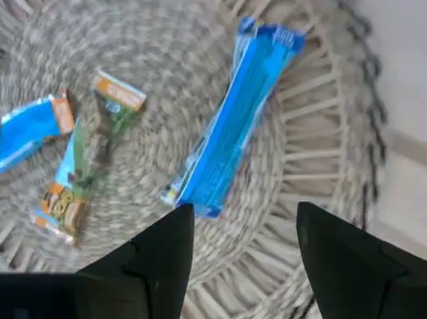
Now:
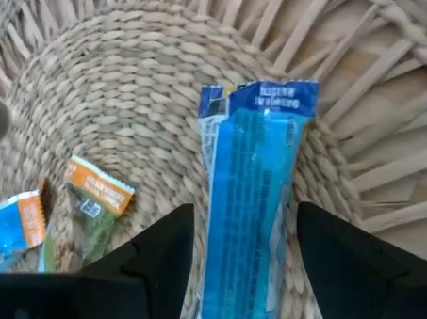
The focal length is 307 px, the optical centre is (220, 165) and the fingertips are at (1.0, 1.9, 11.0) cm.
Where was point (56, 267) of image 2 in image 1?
[86, 145]
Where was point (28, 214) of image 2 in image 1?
[61, 110]
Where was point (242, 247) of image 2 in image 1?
[235, 125]
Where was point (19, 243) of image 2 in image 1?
[53, 130]
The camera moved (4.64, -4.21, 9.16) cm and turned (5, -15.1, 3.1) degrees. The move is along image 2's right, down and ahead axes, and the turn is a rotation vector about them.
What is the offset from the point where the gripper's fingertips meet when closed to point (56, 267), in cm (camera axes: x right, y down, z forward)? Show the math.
Match in image 1: (86, 145)
Lens distortion: small
Without the rotation = (86, 145) rotated by (-5, 15.1, -3.1) degrees = (174, 177)
Parallax in x = 174 - 56 = 118 px
Pixels from centre = 174 - 220 = -46 px
Depth = (focal length * move right - pixels from centre * move ahead) / parallax = (307 * 4.64 - (-46) * 9.16) / 118 = (1424.48 - (-421.36)) / 118 = 1845.84 / 118 = 15.6 cm
Right of the camera ~ -8.5 cm
Down from the camera ~ 5.3 cm
Offset = (right, down, depth) - fingertips = (-8.5, 5.3, 15.6) - (1.0, 1.9, 11.0) = (-9.5, 3.4, 4.6) cm
If I closed now, would that point be between the fingertips? no
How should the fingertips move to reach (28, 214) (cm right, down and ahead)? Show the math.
Match in image 1: (61, 110)
Lens distortion: small
Without the rotation = (61, 110) rotated by (-5, 15.1, -3.1) degrees = (153, 147)
Parallax in x = 153 - 28 = 125 px
Pixels from centre = 153 - 220 = -67 px
Depth = (focal length * move right - pixels from centre * move ahead) / parallax = (307 * 4.64 - (-67) * 9.16) / 125 = (1424.48 - (-613.72)) / 125 = 2038.2 / 125 = 16.3 cm
Right of the camera = (x - centre x) * depth / focal length = (28 - 220) * 16.3 / 307 = -10.2 cm
Down from the camera = (y - centre y) * depth / focal length = (214 - 165) * 16.3 / 307 = 2.6 cm
Offset = (right, down, depth) - fingertips = (-10.2, 2.6, 16.3) - (1.0, 1.9, 11.0) = (-11.2, 0.7, 5.3) cm
If I closed now, would that point be between the fingertips? no
